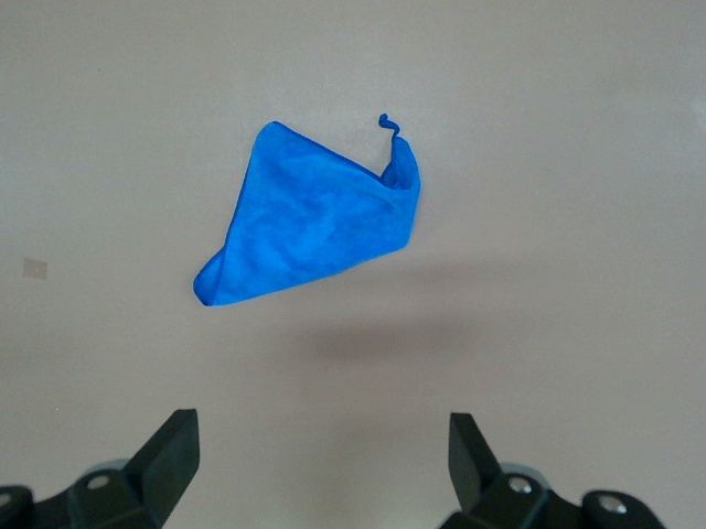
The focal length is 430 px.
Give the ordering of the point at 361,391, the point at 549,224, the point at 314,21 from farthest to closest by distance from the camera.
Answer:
the point at 361,391 → the point at 549,224 → the point at 314,21

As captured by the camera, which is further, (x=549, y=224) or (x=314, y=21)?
(x=549, y=224)

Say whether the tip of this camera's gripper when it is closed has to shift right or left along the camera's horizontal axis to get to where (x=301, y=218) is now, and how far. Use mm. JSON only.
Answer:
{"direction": "left", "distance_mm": 56}

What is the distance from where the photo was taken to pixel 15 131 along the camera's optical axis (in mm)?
516

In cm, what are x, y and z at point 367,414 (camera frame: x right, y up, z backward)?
(1.6, -20.1, -57.5)

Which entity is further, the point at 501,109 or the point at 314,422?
the point at 314,422

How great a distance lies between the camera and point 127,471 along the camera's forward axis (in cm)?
11.2

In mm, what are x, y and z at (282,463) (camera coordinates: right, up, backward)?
(-101, -272, -586)

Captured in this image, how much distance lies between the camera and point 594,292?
1.794ft

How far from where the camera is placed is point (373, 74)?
1.660ft

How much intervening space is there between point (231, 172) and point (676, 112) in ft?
1.792

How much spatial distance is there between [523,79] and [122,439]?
69.8cm

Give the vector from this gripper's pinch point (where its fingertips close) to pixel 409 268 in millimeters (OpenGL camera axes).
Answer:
(79, 57, -381)

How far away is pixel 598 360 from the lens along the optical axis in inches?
22.10

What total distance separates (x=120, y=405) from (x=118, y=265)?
7.58 inches

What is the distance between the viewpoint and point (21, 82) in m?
0.507

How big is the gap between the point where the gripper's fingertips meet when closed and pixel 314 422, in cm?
44.2

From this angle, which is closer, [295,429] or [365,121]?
[365,121]

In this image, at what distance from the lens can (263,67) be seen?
50.5cm

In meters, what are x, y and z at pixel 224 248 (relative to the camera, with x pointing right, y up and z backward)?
(-0.165, 0.022, -0.537)

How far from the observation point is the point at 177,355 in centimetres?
56.2

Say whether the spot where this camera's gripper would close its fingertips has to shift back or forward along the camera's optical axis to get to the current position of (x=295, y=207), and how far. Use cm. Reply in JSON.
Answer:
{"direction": "forward", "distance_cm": 36.2}

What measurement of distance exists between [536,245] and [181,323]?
0.467 meters

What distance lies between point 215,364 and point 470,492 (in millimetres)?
498

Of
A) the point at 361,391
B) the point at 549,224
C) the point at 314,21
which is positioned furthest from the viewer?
the point at 361,391

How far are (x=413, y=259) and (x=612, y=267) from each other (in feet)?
0.840

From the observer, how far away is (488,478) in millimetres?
113
